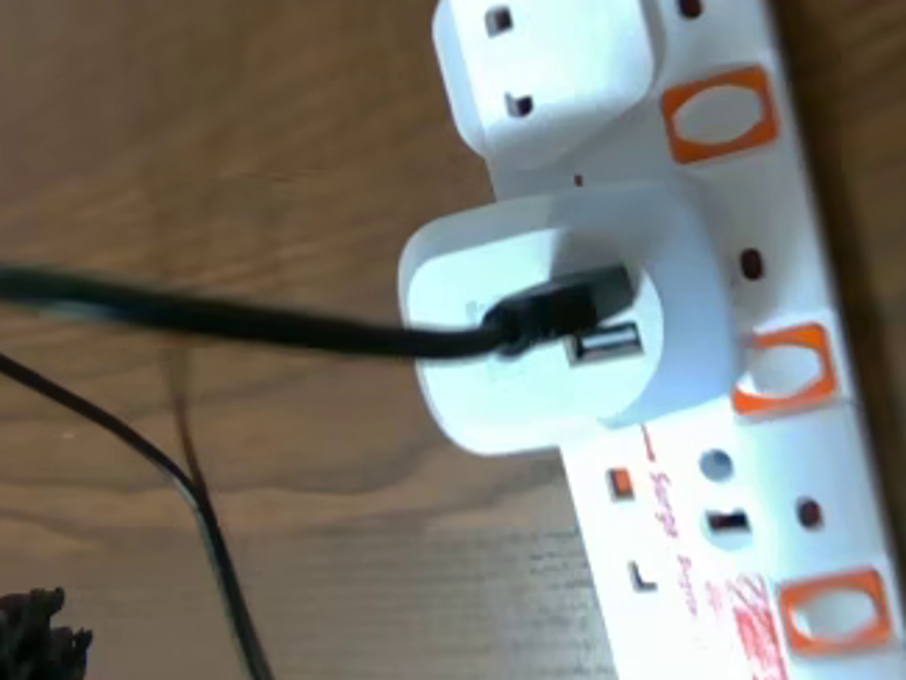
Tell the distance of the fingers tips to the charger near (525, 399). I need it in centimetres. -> 8.5 centimetres
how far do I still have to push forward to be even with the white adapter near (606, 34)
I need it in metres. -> 0.118 metres
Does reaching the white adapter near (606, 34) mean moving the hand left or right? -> Right
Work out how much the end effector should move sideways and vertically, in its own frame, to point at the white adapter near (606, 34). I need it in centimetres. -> 2.6 centimetres right, 4.6 centimetres up
